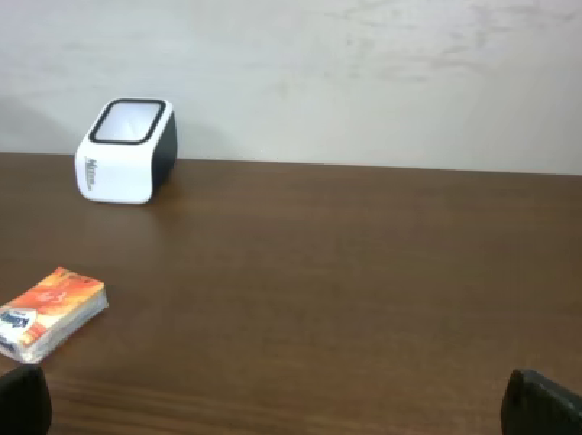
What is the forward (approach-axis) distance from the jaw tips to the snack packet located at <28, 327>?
7.3 in
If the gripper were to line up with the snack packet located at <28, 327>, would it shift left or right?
left
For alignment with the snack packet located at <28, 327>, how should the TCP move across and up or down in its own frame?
6.6 in to the left and 5.0 in down
